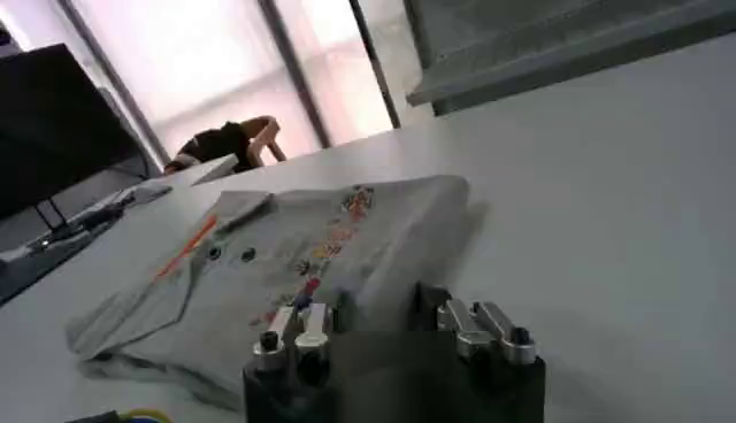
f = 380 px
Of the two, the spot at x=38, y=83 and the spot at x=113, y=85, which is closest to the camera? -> the spot at x=38, y=83
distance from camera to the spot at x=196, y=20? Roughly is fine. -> 1.9 metres
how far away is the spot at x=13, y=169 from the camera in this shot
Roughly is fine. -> 0.9 metres
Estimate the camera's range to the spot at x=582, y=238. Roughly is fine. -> 0.2 metres
